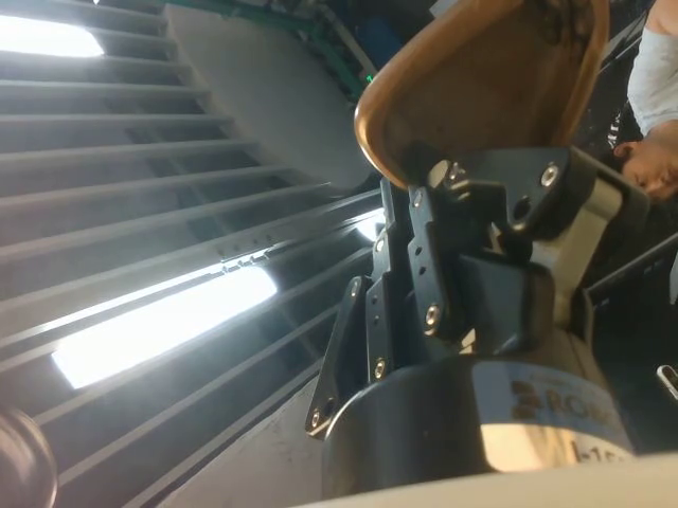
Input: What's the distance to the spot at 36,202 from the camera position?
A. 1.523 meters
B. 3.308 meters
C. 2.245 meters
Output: C
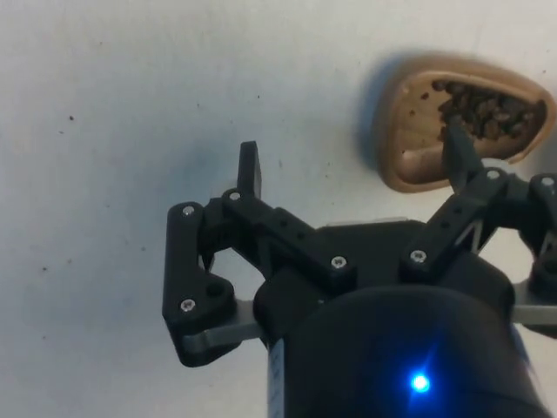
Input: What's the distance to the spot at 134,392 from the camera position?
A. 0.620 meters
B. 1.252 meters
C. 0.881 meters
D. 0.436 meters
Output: D
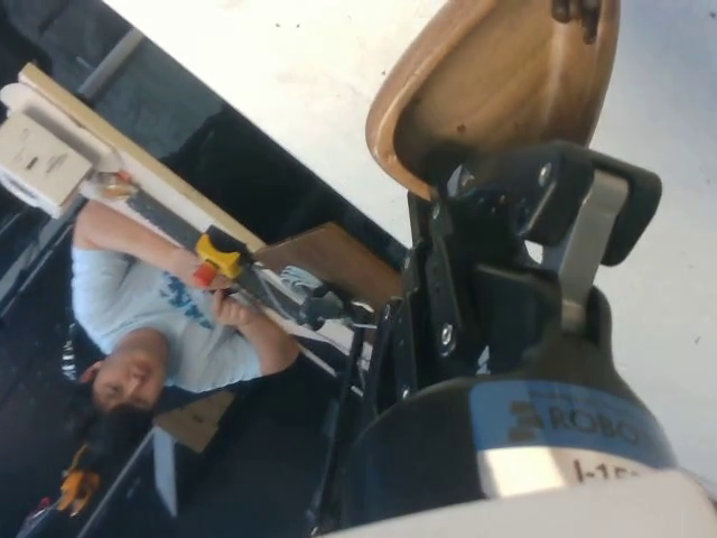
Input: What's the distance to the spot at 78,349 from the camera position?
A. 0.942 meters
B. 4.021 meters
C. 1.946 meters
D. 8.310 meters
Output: C
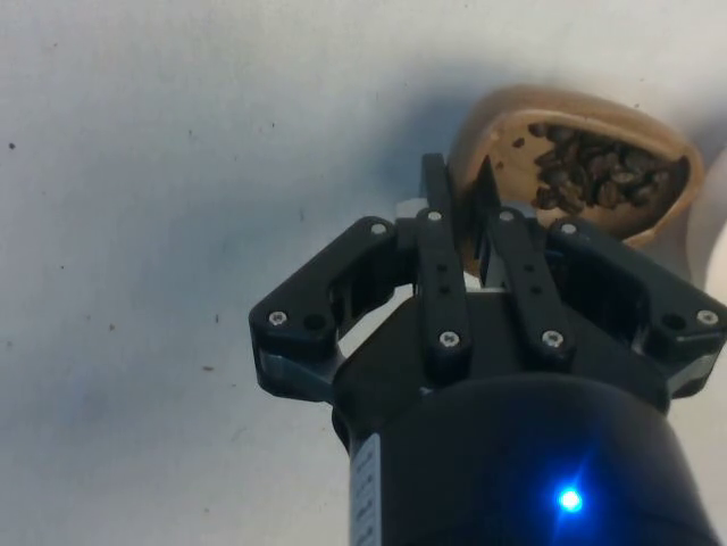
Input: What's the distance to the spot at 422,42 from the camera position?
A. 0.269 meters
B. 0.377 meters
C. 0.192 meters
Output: A
